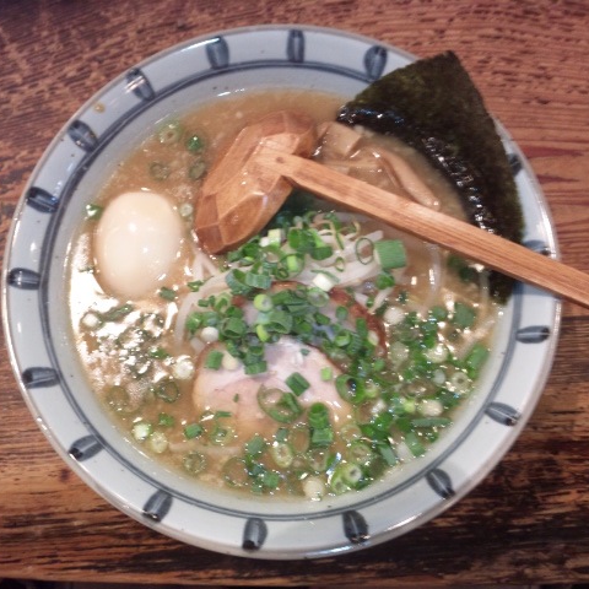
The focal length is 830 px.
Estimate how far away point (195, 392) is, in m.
0.36
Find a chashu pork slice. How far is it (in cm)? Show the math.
Location: (275, 377)
Edges: (193, 390), (334, 379)
Apparent size = √((334 − 193)² + (390 − 379)²) = 141 px
True size ≈ 6.1 cm
Distance = focal length × true size / apparent size = 830 × 6.1 / 141 = 35.9 cm
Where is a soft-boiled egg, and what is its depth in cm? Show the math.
Location: (136, 244)
Edges: (119, 297), (152, 193)
Apparent size = √((152 − 119)² + (297 − 193)²) = 109 px
True size ≈ 4.9 cm
Distance = focal length × true size / apparent size = 830 × 4.9 / 109 = 37.3 cm
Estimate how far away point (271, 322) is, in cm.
34.2
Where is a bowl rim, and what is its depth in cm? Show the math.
Location: (266, 515)
Edges: (36, 172), (463, 496)
Apparent size = √((463 − 36)² + (496 − 172)²) = 536 px
True size ≈ 20.3 cm
Distance = focal length × true size / apparent size = 830 × 20.3 / 536 = 31.4 cm
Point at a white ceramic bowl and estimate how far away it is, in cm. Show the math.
Location: (96, 428)
Edges: (71, 119), (430, 517)
Apparent size = √((430 − 71)² + (517 − 119)²) = 536 px
True size ≈ 21.3 cm
Distance = focal length × true size / apparent size = 830 × 21.3 / 536 = 33.0 cm
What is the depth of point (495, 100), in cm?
38.2
